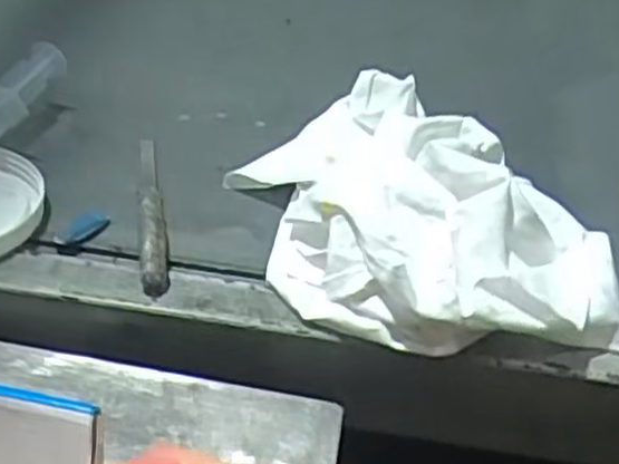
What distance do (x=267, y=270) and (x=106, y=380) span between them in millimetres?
123

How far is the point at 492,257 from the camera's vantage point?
1.672 ft

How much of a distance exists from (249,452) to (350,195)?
0.172m

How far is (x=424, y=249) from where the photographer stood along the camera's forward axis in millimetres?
493

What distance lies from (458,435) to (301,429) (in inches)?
4.53

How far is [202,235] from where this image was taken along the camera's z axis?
1.922 ft

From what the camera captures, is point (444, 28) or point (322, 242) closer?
point (322, 242)

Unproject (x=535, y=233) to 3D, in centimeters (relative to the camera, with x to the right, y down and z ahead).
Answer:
(14.4, 0.1, 53.2)

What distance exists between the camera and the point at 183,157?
0.787 meters

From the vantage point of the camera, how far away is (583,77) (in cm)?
91.6

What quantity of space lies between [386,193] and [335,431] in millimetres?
151

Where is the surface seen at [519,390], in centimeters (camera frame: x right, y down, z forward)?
(12.7, 9.6, 50.7)

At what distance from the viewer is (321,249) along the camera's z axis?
534 mm

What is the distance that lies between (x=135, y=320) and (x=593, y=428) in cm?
29.4

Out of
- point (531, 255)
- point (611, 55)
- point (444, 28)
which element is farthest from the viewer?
point (611, 55)

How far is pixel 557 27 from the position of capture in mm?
883

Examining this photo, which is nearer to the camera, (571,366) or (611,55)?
(571,366)

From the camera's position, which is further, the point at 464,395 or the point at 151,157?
the point at 151,157

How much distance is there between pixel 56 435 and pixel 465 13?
557mm

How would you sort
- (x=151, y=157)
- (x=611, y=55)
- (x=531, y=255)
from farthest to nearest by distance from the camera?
(x=611, y=55) → (x=151, y=157) → (x=531, y=255)

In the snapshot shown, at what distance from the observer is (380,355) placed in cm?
50.0

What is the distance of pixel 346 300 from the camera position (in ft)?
1.638

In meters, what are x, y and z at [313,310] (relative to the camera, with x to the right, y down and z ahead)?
(0.003, 0.048, 0.503)
